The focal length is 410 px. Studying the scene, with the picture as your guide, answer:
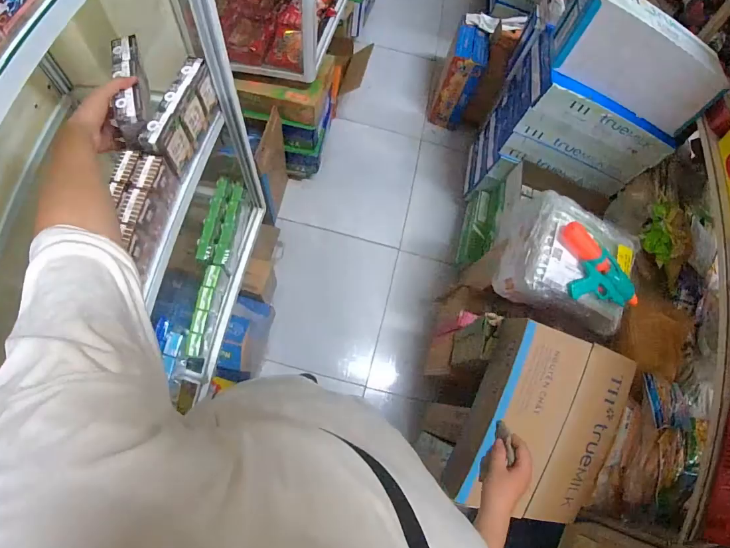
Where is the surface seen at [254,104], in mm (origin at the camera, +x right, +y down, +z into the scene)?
(-316, -500, 1097)

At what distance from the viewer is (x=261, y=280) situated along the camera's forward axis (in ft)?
3.643

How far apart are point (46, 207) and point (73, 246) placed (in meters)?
0.115

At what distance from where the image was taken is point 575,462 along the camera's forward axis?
0.750m

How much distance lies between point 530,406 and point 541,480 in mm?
176

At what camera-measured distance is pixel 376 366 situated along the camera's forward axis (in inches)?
55.34

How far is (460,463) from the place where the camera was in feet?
2.550

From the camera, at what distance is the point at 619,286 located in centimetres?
79.8

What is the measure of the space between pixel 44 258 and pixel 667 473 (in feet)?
4.236

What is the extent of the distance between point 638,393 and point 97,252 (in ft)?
3.739

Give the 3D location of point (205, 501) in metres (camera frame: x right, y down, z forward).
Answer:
(-0.065, 0.096, 0.142)

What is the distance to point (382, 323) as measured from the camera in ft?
4.750

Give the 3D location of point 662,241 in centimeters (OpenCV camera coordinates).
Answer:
(82.4, -8.9, 90.3)

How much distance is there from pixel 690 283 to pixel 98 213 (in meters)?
1.386

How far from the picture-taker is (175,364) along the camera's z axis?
76.7cm

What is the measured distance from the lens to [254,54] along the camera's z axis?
1.038 meters

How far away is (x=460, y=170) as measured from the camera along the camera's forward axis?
1.634 meters

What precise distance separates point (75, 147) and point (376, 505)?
0.438m
